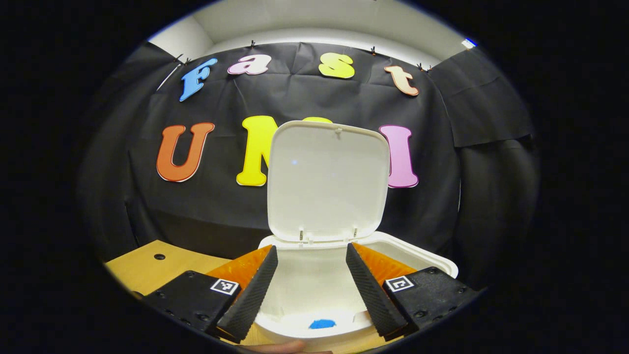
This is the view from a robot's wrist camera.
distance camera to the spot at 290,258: 19.3 cm
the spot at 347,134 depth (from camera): 22.2 cm
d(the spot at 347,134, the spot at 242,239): 51.7 cm
